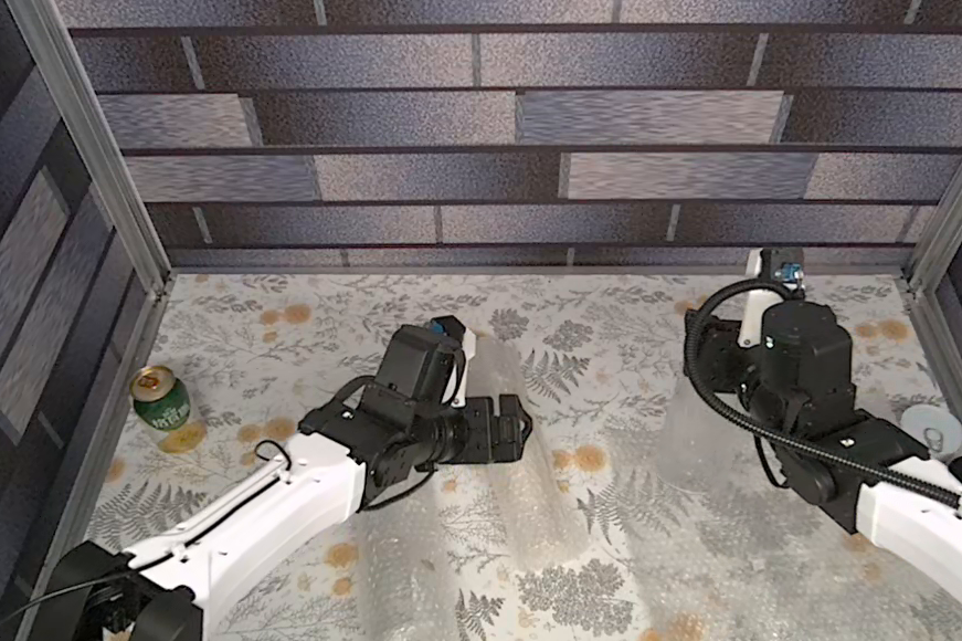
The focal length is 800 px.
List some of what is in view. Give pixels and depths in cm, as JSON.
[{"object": "green beverage can", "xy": [162, 400], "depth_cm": 95.4}]
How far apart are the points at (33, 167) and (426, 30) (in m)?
0.501
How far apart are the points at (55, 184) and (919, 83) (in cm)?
111.3
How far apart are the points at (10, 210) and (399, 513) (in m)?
0.560
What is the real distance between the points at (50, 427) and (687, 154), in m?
0.910
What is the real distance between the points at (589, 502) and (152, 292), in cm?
76.9
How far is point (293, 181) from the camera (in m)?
1.152
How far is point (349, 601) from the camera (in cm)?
90.5
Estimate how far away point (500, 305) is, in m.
1.195
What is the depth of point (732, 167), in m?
1.140
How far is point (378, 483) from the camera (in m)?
0.638
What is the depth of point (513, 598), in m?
0.908
